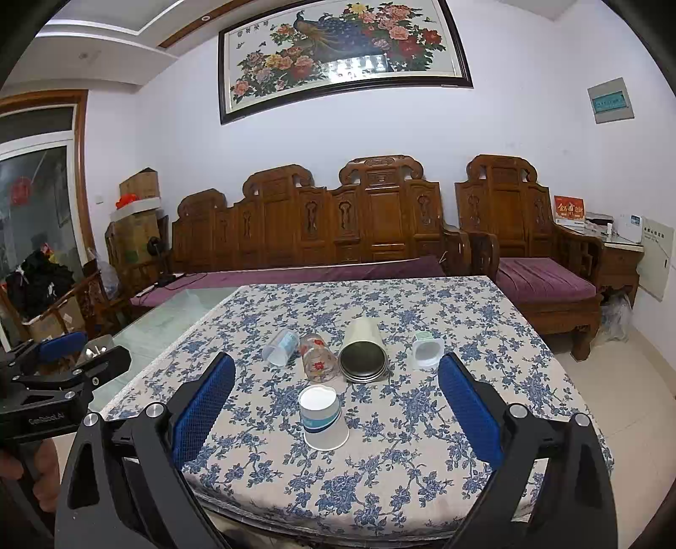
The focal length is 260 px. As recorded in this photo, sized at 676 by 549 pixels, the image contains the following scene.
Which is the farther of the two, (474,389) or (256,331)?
(256,331)

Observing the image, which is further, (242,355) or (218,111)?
(218,111)

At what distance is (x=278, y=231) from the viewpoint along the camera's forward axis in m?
1.688

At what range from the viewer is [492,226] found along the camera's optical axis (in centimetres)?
136.7

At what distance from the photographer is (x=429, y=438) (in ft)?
1.040

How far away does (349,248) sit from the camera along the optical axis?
158.9 centimetres

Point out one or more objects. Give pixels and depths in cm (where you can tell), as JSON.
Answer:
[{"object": "cream tumbler", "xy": [363, 353], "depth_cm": 48.4}, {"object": "paper cup", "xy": [323, 416], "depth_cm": 30.7}, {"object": "patterned glass", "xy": [318, 358]}, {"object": "clear plastic cup", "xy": [280, 347]}, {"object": "small mint cup", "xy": [427, 349], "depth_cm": 46.4}]

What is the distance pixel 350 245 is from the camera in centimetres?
158.5

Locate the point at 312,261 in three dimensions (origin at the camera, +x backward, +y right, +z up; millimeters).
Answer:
(-1658, -158, 147)

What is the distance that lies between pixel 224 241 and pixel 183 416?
1.934m

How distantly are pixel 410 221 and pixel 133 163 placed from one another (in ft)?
8.765

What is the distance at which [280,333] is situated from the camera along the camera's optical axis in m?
0.562

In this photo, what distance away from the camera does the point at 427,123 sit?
132.8 centimetres

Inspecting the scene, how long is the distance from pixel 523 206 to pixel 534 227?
15.2 centimetres

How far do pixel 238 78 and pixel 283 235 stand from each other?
1.331 metres

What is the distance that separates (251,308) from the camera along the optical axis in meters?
0.833

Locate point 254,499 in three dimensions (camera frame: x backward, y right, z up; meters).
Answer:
(-0.245, -0.110, -0.287)
